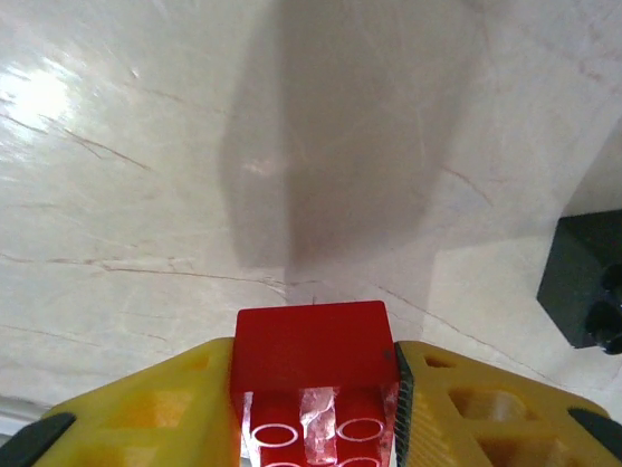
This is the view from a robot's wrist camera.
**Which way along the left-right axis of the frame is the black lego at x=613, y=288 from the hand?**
right

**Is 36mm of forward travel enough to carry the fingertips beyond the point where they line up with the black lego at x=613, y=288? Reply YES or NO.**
YES

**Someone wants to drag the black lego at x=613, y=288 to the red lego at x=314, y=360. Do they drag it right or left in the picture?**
left

